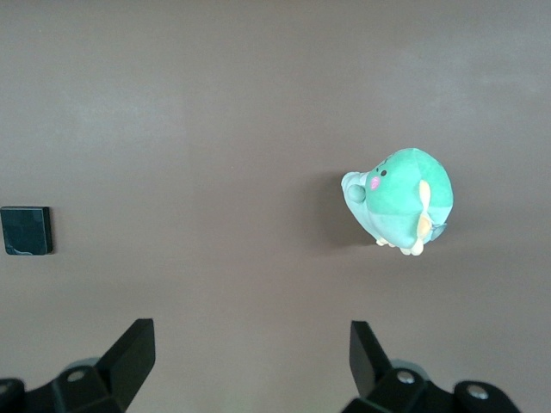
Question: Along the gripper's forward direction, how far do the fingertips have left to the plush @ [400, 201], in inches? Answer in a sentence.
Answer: Along the gripper's pointing direction, the plush @ [400, 201] lies ahead of the fingertips by 9.2 inches.

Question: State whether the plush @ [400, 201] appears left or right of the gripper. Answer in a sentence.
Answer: From the hand's current position, the plush @ [400, 201] is to the right.

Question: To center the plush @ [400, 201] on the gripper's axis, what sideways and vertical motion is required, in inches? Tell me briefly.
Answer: You'd move 6.2 inches right and 1.6 inches up.

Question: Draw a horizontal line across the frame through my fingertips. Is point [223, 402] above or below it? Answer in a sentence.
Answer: In the frame, point [223, 402] is below the fingertips.

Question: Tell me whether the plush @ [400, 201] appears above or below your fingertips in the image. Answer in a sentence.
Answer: In the image, the plush @ [400, 201] is above the fingertips.

